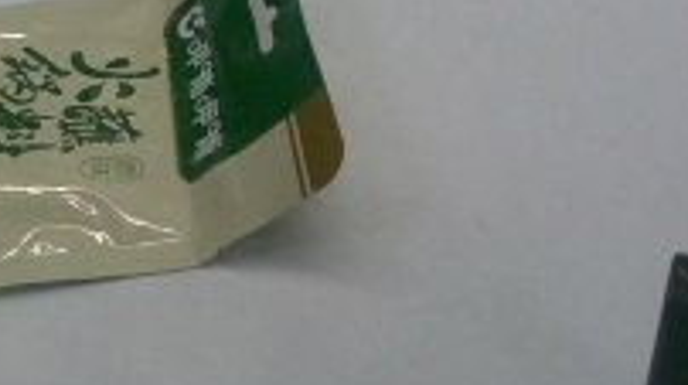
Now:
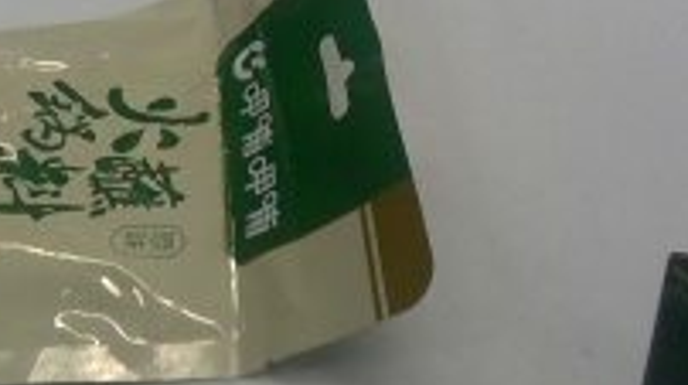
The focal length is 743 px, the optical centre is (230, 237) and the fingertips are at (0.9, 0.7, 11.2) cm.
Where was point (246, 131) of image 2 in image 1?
[192, 78]
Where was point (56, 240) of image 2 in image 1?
[33, 172]
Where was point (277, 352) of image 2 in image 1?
[224, 241]
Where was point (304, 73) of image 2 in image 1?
[236, 23]
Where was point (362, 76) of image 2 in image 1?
[283, 17]
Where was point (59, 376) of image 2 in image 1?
[39, 277]
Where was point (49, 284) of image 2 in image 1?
[28, 207]
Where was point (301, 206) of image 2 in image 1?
[238, 126]
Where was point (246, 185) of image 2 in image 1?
[194, 120]
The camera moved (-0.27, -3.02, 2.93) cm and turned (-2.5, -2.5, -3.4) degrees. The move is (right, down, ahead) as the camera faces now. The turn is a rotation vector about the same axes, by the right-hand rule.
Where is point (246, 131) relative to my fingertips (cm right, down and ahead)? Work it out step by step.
In image 1: (192, 78)
Lens distortion: small
Corrected for the turn = (192, 78) rotated by (2.5, 2.5, 3.4) degrees = (235, 43)
Parallax in y = 43 - 131 = -88 px
Pixels from centre = 43 - 237 = -194 px
Depth = (focal length × move down - pixels from centre × move ahead) / parallax = (743 × (-3.02) - (-194) × 2.93) / (-88) = (-2243.86 - (-568.42)) / (-88) = -1675.44 / (-88) = 19.0 cm
Right of the camera = (x - centre x) × depth / focal length = (246 - 230) × 19.0 / 743 = 0.4 cm
Down from the camera = (y - centre y) × depth / focal length = (131 - 237) × 19.0 / 743 = -2.7 cm
From the fingertips = (right, down, depth) - fingertips = (0.4, -2.7, 19.0) - (0.9, 0.7, 11.2) = (-0.5, -3.4, 7.8) cm
Is that point where the fingertips would close? no
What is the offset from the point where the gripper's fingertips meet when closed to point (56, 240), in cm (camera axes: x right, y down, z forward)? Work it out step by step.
In image 1: (33, 172)
Lens distortion: small
Corrected for the turn = (33, 172) rotated by (2.5, 2.5, 3.4) degrees = (72, 129)
Parallax in y = 129 - 240 = -111 px
Pixels from centre = 129 - 237 = -108 px
Depth = (focal length × move down - pixels from centre × move ahead) / parallax = (743 × (-3.02) - (-108) × 2.93) / (-111) = (-2243.86 - (-316.44)) / (-111) = -1927.42 / (-111) = 17.4 cm
Right of the camera = (x - centre x) × depth / focal length = (56 - 230) × 17.4 / 743 = -4.1 cm
Down from the camera = (y - centre y) × depth / focal length = (240 - 237) × 17.4 / 743 = 0.1 cm
From the fingertips = (right, down, depth) - fingertips = (-4.1, 0.1, 17.4) - (0.9, 0.7, 11.2) = (-5.0, -0.6, 6.2) cm
Is that point where the fingertips would close? no
